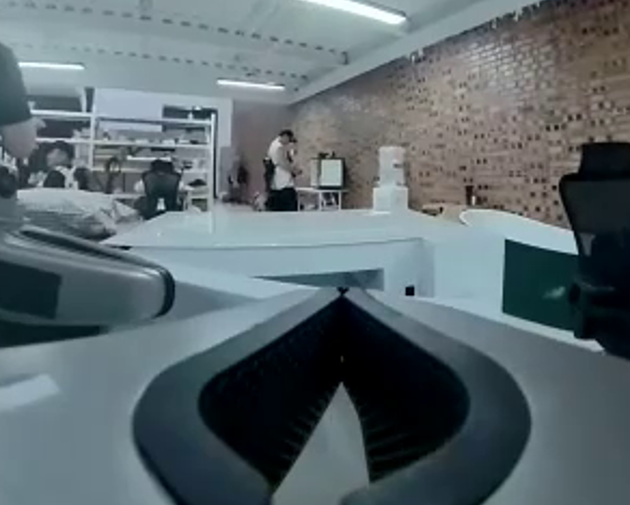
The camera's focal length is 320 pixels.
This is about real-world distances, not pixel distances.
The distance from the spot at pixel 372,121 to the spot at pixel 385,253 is 4.10 m.
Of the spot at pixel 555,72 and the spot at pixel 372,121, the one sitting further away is the spot at pixel 372,121.
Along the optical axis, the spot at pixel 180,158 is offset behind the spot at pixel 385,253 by 4.28 m.
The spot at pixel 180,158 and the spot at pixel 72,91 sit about 1.91 m from each other.
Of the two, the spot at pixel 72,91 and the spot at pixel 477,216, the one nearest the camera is the spot at pixel 477,216.
